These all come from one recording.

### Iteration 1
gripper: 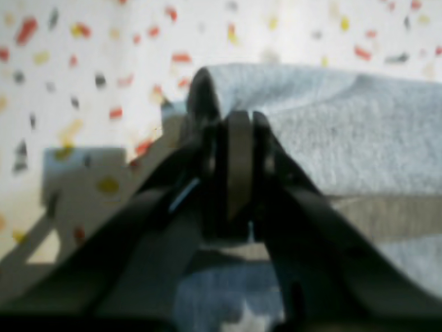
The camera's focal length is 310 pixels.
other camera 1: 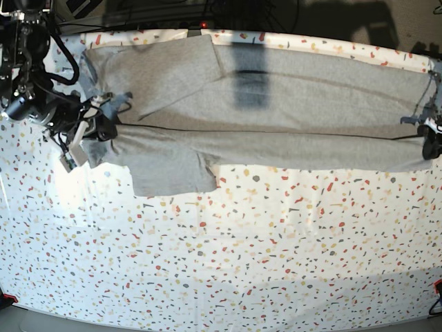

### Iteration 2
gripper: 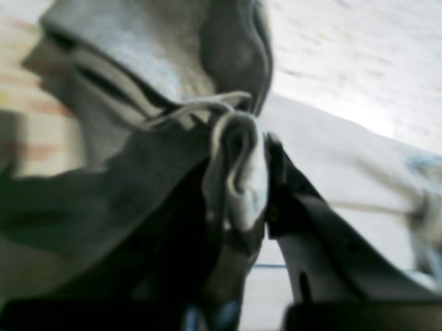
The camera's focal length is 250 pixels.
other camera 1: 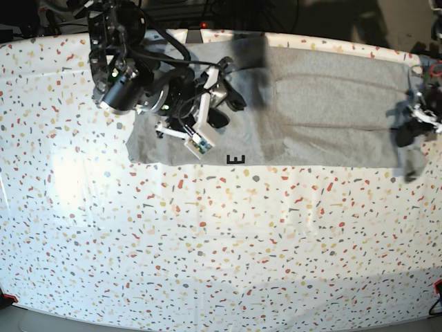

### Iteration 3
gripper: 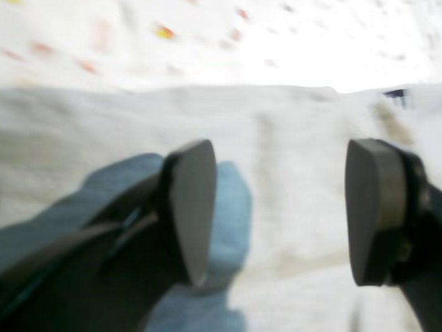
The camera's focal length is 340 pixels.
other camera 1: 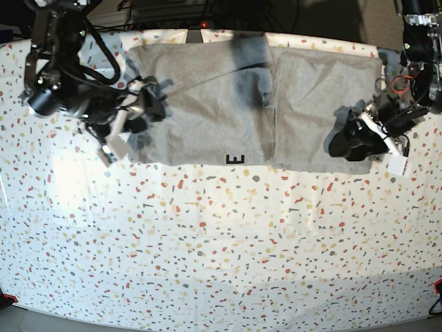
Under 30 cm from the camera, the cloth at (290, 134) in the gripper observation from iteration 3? yes
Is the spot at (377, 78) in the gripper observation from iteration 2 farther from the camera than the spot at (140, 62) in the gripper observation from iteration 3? yes
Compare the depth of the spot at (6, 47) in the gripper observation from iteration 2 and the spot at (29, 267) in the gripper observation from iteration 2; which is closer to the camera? spot at (29, 267) in the gripper observation from iteration 2
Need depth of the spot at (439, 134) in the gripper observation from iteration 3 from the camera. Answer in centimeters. 26.2
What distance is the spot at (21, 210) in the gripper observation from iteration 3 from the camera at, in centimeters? 16.1
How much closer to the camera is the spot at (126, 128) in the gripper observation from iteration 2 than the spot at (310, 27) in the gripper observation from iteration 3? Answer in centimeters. 10.5
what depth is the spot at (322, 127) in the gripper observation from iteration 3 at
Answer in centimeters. 22.2
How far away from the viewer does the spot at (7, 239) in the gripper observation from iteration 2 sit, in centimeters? 12.1
